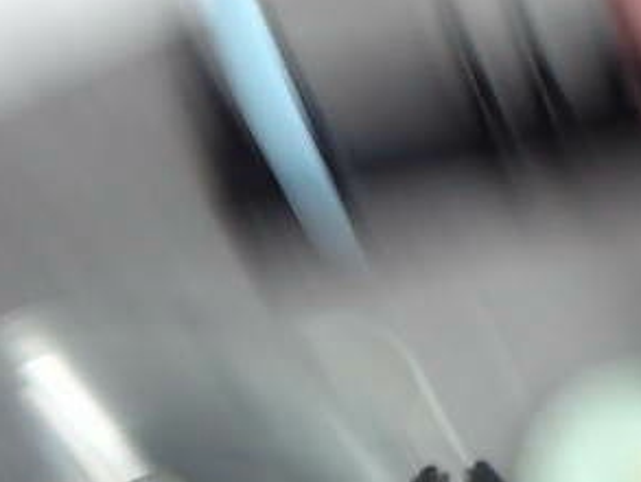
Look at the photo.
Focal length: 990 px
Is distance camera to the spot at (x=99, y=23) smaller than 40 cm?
No.

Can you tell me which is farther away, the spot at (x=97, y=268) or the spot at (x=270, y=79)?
Farther: the spot at (x=97, y=268)

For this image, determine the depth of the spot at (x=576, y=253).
It's roughly 67.5 cm from the lens.

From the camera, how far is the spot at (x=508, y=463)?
I'd estimate 57.1 cm.

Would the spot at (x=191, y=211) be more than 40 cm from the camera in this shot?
Yes.

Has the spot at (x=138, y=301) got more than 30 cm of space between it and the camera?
Yes.

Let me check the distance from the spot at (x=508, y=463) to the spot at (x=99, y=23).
Best guess: 48.6 cm.

